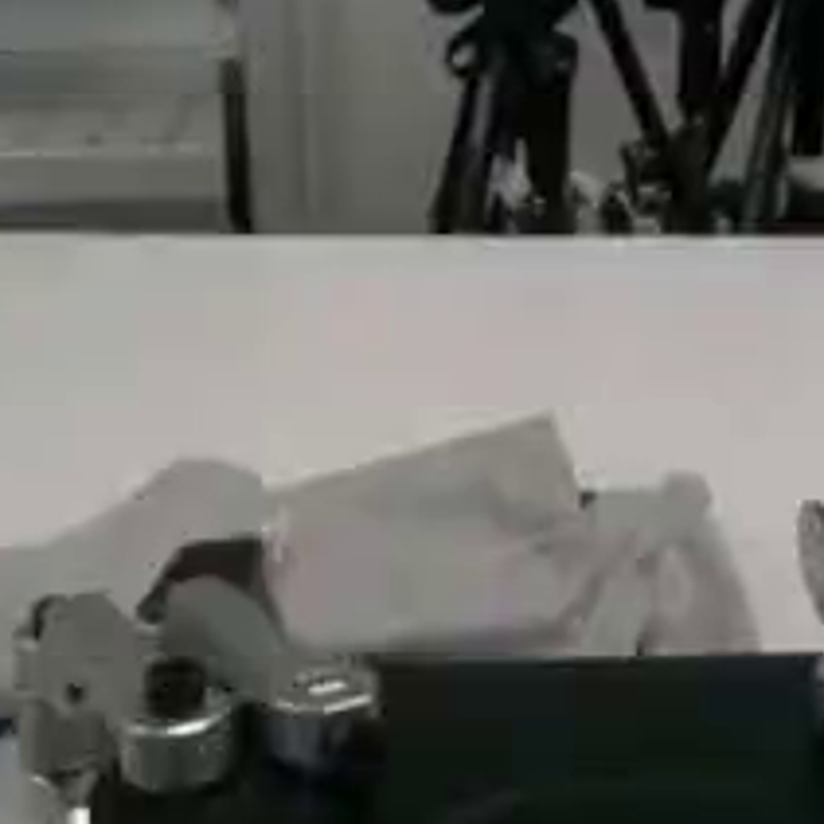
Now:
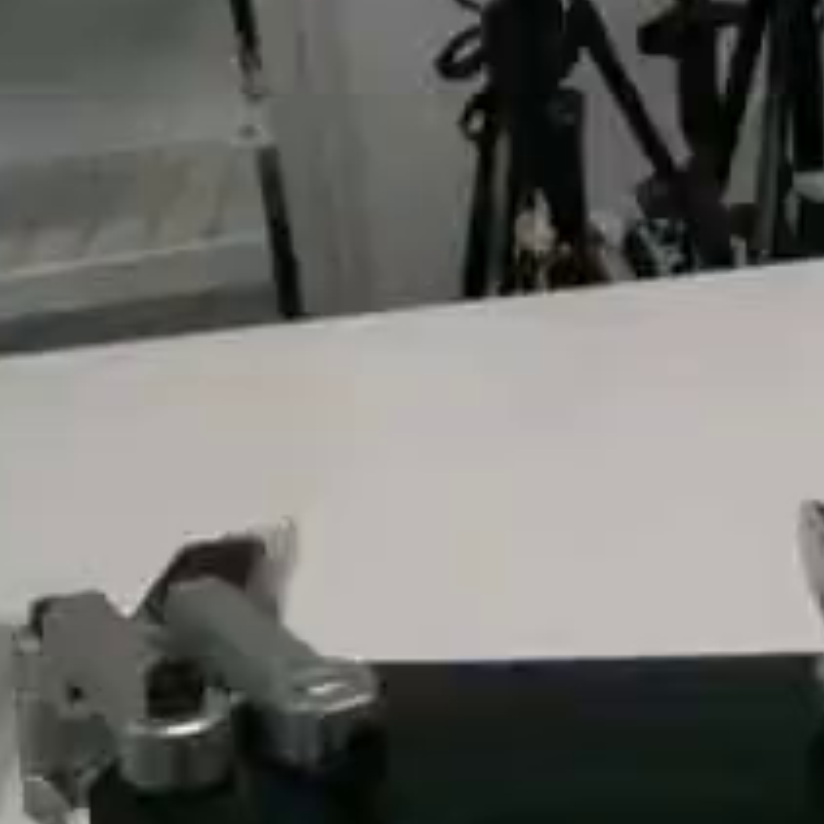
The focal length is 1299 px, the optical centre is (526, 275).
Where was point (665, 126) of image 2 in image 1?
[661, 89]
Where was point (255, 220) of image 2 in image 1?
[213, 133]
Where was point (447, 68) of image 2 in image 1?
[440, 2]
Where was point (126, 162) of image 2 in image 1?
[92, 57]
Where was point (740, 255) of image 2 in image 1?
[725, 231]
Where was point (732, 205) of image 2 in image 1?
[720, 181]
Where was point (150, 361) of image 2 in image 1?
[65, 256]
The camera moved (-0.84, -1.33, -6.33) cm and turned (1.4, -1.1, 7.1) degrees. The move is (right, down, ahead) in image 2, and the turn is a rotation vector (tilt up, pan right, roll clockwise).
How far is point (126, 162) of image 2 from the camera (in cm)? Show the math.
Match in image 1: (92, 57)
Lens distortion: small
Without the rotation = (92, 57) rotated by (-1.4, 1.1, -7.1) degrees = (99, 144)
Parallax in x = 99 - 126 = -27 px
Pixels from centre = 99 - 526 = -427 px
Depth = (focal length * move right - pixels from centre * move ahead) / parallax = (1299 * (-0.84) - (-427) * (-6.33)) / (-27) = (-1091.16 - 2702.91) / (-27) = -3794.07 / (-27) = 140.5 cm
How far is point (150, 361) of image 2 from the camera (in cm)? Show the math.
Match in image 1: (65, 256)
Lens distortion: small
Without the rotation = (65, 256) rotated by (-1.4, 1.1, -7.1) degrees = (96, 343)
Parallax in x = 96 - 150 = -54 px
Pixels from centre = 96 - 526 = -430 px
Depth = (focal length * move right - pixels from centre * move ahead) / parallax = (1299 * (-0.84) - (-430) * (-6.33)) / (-54) = (-1091.16 - 2721.9) / (-54) = -3813.06 / (-54) = 70.6 cm
